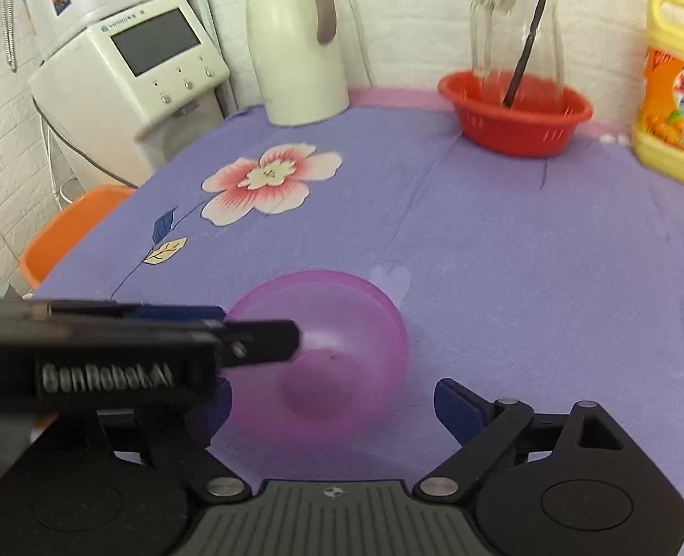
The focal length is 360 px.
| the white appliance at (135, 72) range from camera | 45.1 cm. |
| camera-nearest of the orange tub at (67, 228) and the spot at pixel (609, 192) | The spot at pixel (609, 192). |
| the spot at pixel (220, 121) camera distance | 70.1 cm. |
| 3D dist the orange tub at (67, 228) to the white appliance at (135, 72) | 41.2 cm. |
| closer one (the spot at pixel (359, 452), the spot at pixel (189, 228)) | The spot at pixel (359, 452). |
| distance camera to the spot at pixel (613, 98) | 36.0 cm. |
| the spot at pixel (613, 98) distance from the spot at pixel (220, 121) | 73.3 cm. |
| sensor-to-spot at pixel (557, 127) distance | 30.3 cm. |
